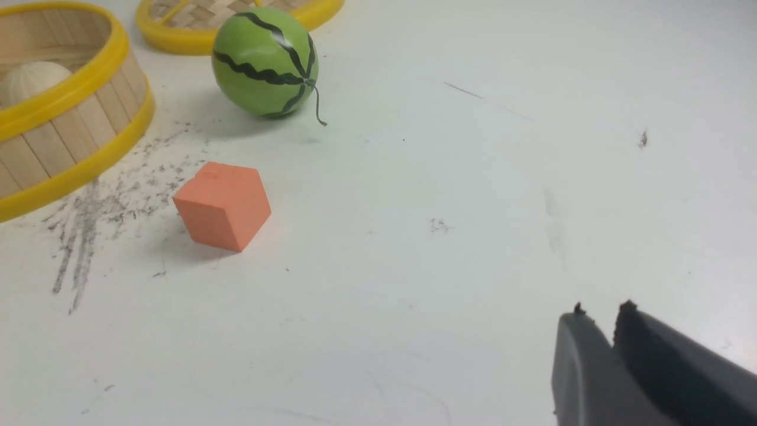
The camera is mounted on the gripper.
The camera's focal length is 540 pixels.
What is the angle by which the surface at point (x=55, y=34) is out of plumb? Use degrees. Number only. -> 12
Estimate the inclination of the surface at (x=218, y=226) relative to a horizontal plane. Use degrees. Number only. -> 89
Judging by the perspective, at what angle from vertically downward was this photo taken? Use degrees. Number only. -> 48
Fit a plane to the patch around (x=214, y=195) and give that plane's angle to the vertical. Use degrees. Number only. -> 88
